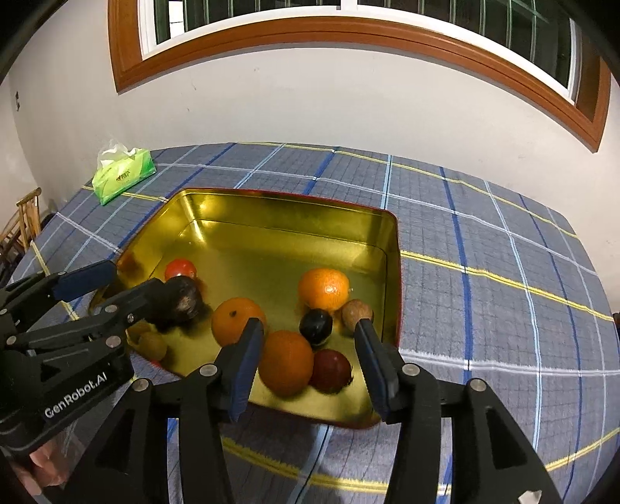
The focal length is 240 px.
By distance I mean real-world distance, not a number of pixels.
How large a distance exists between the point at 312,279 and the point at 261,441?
0.12m

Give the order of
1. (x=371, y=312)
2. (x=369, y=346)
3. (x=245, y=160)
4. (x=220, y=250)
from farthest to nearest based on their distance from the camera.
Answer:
(x=245, y=160)
(x=220, y=250)
(x=371, y=312)
(x=369, y=346)

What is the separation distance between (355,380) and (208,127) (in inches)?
27.45

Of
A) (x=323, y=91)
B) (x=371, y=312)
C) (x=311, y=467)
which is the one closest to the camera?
(x=311, y=467)

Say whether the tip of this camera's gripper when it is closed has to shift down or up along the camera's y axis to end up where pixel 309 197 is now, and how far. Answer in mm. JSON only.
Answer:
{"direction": "up", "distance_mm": 97}

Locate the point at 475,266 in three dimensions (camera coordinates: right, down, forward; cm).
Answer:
(19.1, 0.4, 22.6)

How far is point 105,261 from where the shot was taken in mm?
129

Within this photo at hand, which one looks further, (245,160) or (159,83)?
(159,83)

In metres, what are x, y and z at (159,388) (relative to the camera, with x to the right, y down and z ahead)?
(-0.055, 0.046, 0.066)

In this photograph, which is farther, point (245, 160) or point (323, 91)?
point (323, 91)

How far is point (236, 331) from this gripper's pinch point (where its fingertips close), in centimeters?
5.5

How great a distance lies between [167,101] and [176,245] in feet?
1.96

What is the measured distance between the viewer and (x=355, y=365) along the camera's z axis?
6.42 inches

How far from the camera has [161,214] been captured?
214 millimetres

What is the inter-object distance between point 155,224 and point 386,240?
0.23 m

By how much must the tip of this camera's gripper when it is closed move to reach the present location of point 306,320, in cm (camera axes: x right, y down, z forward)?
(-0.3, 0.4, 3.5)

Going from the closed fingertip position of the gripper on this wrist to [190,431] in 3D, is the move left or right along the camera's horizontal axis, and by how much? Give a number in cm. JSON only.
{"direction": "left", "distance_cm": 3.3}

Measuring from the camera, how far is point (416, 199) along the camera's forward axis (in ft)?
1.00

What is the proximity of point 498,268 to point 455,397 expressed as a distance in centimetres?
24.3

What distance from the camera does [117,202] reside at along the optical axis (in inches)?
12.83

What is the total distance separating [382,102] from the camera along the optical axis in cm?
42.2

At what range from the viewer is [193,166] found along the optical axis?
380mm

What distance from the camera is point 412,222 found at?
0.27 metres

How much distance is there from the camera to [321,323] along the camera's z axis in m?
0.16

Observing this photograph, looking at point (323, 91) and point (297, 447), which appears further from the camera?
point (323, 91)

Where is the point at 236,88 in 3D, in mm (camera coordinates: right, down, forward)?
(-182, -437, 462)

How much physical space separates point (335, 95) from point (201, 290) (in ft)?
1.60
